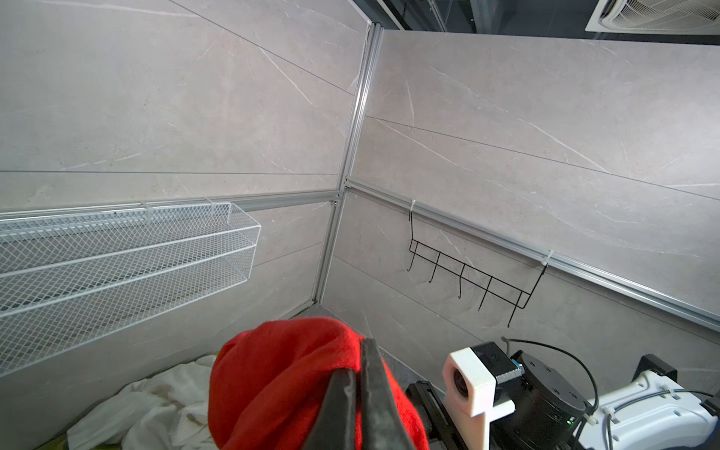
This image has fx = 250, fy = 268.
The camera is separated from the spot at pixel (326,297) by 105 cm.
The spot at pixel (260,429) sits 8 cm from the camera.
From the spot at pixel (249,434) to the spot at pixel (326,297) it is 101 cm.
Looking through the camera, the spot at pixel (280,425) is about 8 cm away.
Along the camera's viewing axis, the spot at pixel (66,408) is 45 cm out.
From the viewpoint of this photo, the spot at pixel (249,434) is 8 cm away.
